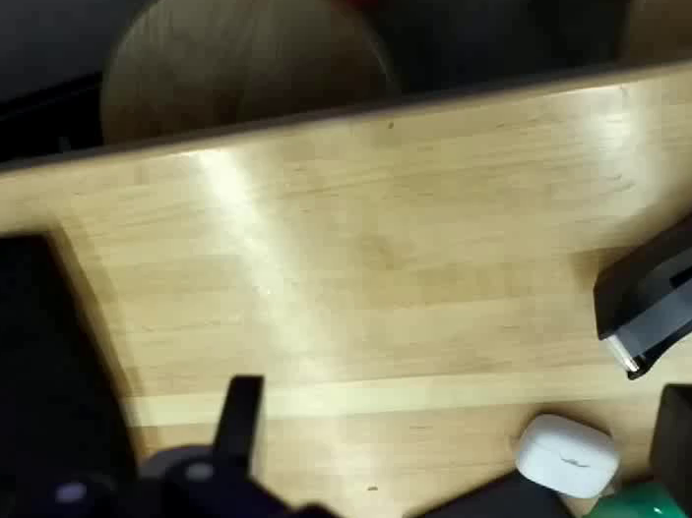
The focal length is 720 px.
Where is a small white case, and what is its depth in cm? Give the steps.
Position in the image: (567, 455)
Endpoints: (522, 435), (614, 479)
Size in pixels = √((614 − 522)² + (479 − 435)²) = 102 px
Physical size ≈ 6.6 cm
Depth = focal length × physical size ÷ size in pixels = 720 × 6.6 ÷ 102 = 46.6 cm
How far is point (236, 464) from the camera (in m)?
0.120
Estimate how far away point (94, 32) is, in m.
1.340
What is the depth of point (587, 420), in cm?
48.9
